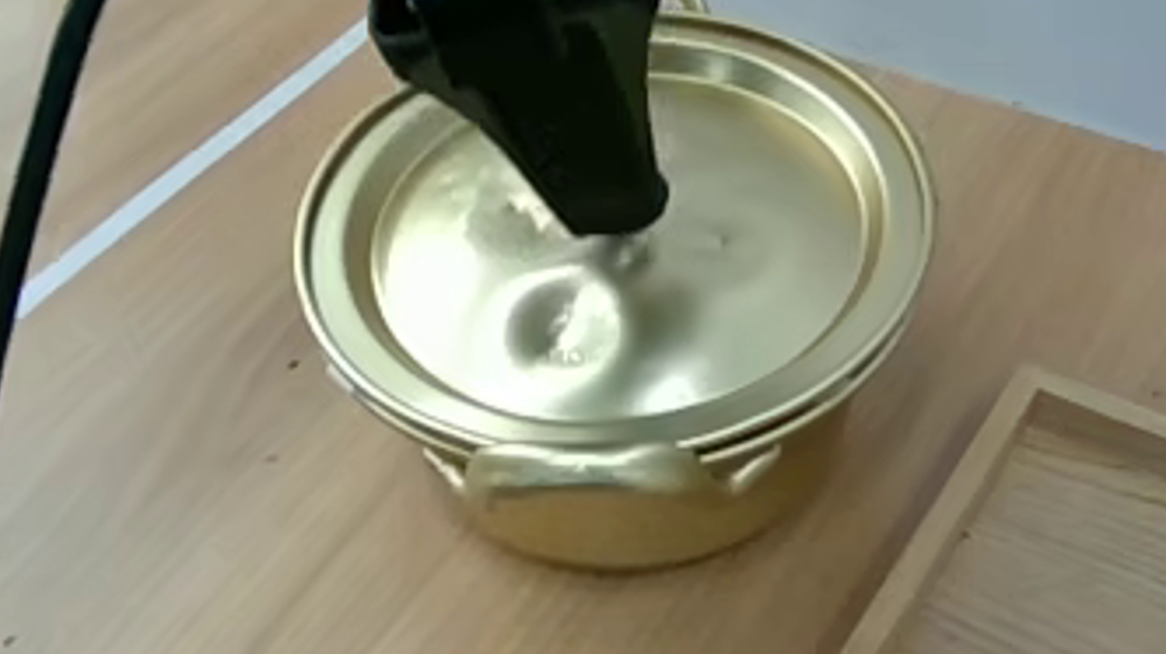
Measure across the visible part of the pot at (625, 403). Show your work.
True size ~ 16.0 cm
Edge pixels: (347, 388), (932, 207)
Size in pixels = sqrt((932 - 347)**2 + (388 - 207)**2) = 612 px
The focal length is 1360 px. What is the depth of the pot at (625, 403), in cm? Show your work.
Depth = focal length * true size / size in pixels = 1360 * 16.0 / 612 = 35.6 cm
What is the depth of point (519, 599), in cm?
37.9
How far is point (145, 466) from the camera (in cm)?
41.7
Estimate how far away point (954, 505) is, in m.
0.363
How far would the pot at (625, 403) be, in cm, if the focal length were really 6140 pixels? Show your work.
Depth = focal length * true size / size in pixels = 6140 * 16.0 / 612 = 160.5 cm
